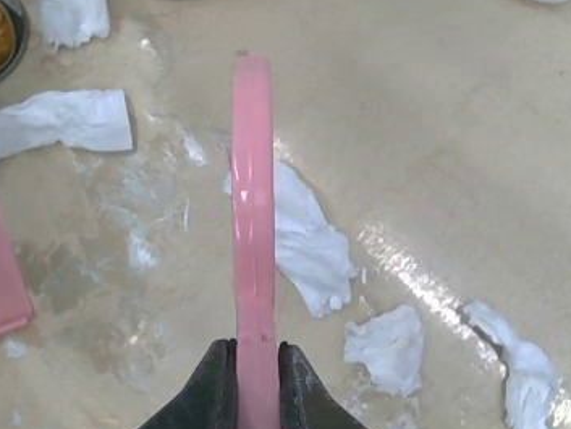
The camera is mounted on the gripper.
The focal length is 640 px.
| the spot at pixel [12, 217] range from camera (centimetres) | 40.9 |
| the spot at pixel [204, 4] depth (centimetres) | 41.3 |
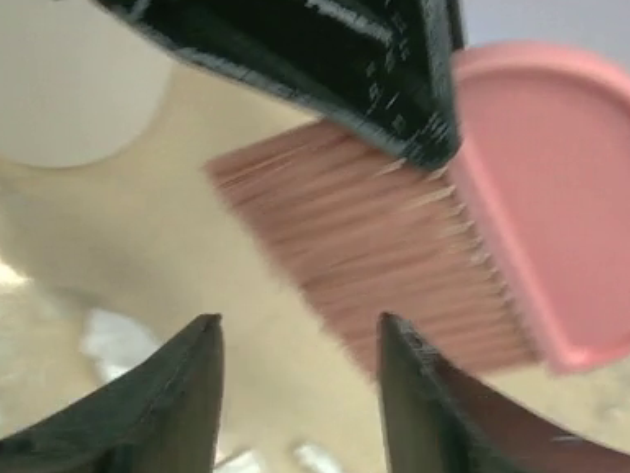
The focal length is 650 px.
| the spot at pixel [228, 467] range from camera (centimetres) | 40.5 |
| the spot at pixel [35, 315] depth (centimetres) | 40.5 |
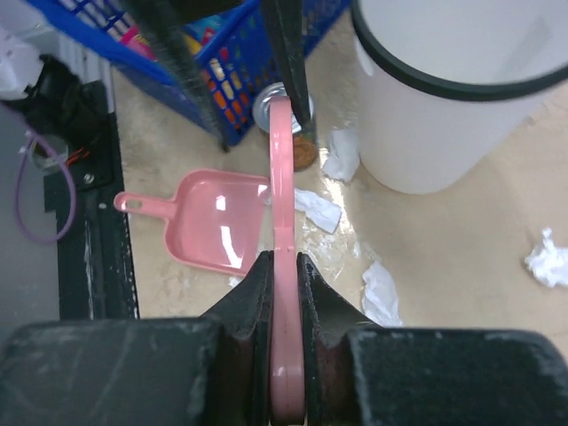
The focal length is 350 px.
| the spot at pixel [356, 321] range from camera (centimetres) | 8.0 |
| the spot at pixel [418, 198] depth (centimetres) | 47.4 |
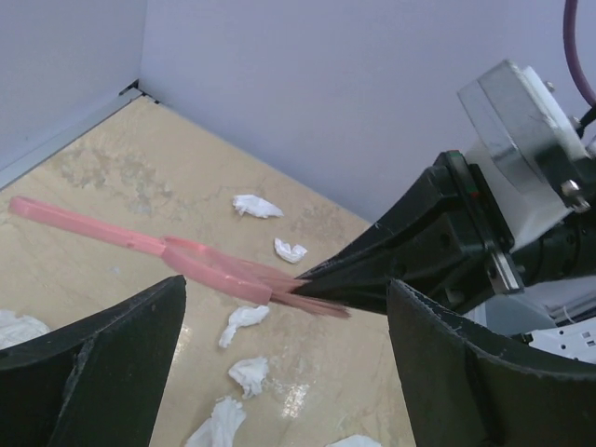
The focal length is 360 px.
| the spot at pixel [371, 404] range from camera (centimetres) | 51.0 |
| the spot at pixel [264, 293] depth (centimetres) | 20.4 |
